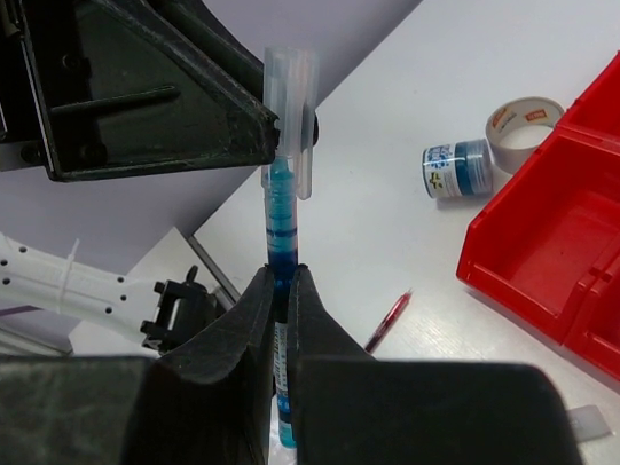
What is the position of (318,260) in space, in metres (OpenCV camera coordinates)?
(0.011, 0.039, 0.623)

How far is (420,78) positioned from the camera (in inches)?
28.25

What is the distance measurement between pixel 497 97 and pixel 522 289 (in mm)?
312

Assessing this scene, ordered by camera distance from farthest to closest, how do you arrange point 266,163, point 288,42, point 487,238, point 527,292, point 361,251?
point 288,42
point 361,251
point 487,238
point 527,292
point 266,163

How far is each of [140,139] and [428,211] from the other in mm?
480

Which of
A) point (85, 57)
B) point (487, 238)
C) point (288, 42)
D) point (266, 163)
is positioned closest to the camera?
point (266, 163)

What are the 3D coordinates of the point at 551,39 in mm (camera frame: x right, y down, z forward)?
(341, -273, 628)

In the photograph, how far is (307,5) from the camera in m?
0.762

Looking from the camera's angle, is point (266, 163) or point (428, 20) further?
point (428, 20)

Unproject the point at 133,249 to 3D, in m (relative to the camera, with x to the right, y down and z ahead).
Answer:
(-0.313, 0.029, 0.791)

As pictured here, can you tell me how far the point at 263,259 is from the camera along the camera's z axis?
67.4 centimetres

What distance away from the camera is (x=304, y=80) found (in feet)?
0.406

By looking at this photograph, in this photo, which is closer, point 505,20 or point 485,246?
point 485,246

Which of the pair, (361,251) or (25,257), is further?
(361,251)

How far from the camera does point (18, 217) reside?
661 mm

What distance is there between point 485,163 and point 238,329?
483 millimetres

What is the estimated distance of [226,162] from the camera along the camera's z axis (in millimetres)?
130

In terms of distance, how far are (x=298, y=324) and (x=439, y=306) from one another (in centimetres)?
44.0

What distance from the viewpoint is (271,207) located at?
133mm

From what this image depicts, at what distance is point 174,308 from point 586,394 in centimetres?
40.9

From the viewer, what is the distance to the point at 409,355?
1.617ft

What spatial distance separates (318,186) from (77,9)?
0.564 m

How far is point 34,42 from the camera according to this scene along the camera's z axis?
0.139 m
